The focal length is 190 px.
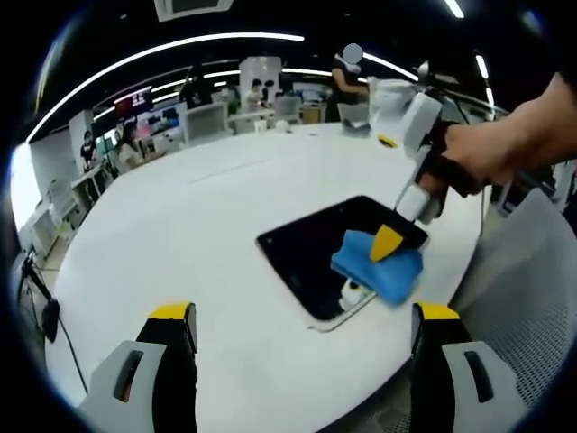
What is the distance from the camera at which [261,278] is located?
220 mm

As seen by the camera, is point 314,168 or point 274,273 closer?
point 274,273

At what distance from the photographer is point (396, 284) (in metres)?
0.172

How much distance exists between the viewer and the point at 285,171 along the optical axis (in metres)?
0.493

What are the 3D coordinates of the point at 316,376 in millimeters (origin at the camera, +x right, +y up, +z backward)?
(17, -136, -125)

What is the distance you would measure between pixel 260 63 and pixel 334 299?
515.7 cm

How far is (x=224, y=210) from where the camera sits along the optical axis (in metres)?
0.349

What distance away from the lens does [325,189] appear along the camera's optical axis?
1.310ft

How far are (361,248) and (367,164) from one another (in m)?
0.404

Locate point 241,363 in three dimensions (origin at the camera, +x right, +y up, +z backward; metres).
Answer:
(-0.052, -0.132, -0.134)

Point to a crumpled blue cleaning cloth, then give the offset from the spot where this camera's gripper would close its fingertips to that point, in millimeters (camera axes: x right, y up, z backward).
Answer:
[383,271], offset (95, -4, -63)

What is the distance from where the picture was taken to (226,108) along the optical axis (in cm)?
155.0

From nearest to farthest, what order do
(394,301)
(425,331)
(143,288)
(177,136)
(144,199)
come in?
(425,331) < (394,301) < (143,288) < (144,199) < (177,136)

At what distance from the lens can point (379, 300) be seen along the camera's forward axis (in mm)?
185

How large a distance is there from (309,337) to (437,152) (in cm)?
21.2

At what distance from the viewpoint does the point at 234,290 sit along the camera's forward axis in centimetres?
20.5

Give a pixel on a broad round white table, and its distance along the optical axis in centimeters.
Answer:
(181, 226), 31.0 centimeters

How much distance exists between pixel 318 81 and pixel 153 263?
5019 mm

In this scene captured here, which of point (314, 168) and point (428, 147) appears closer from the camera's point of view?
point (428, 147)
